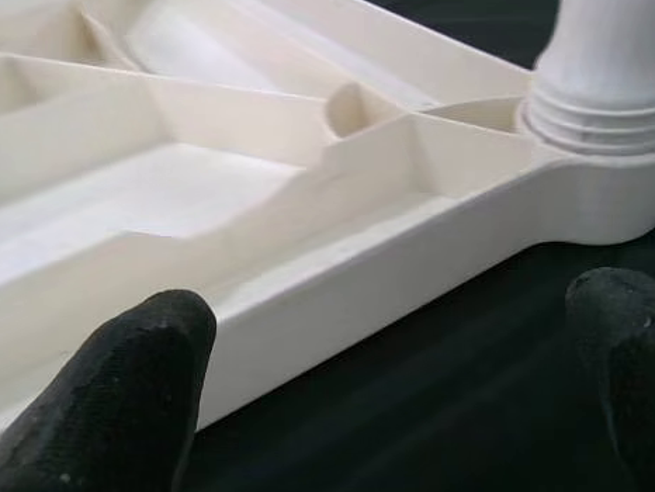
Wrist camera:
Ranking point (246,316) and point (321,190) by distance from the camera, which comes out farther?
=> point (321,190)
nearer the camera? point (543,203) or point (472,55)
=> point (543,203)
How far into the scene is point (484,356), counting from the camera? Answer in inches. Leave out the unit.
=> 7.1
